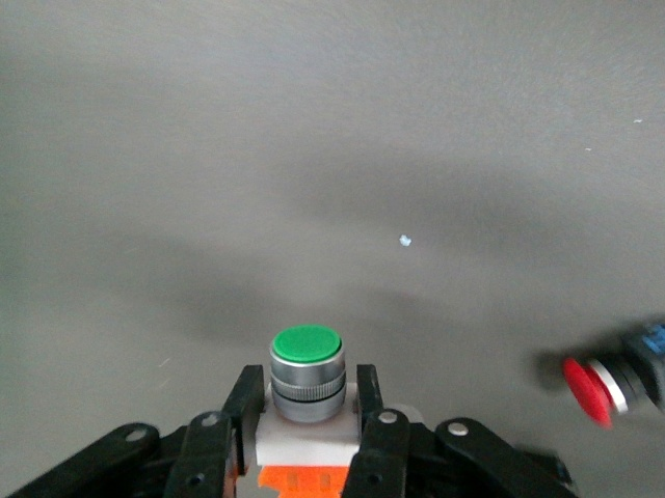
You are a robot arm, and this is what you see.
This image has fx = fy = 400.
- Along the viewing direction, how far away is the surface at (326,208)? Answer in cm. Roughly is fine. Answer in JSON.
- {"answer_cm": 22}
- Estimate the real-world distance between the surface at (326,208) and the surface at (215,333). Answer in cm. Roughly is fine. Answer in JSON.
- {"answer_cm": 11}
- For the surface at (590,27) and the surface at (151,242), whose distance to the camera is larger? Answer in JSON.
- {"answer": "surface at (151,242)"}
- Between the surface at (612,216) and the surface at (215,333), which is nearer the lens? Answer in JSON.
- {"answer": "surface at (612,216)"}
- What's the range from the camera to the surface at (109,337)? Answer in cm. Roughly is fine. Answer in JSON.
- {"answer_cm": 27}
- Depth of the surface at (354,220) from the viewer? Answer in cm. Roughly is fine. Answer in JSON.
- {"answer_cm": 23}
